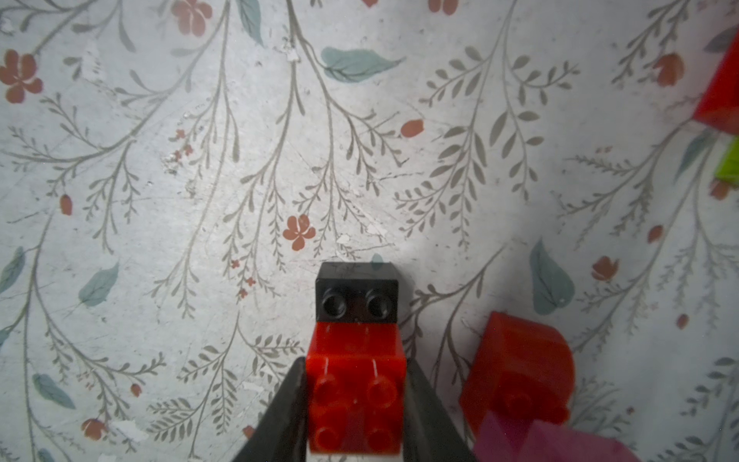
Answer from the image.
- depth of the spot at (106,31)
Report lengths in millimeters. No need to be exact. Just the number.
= 99
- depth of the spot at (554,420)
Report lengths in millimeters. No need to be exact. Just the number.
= 103
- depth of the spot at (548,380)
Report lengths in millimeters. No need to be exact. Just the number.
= 103
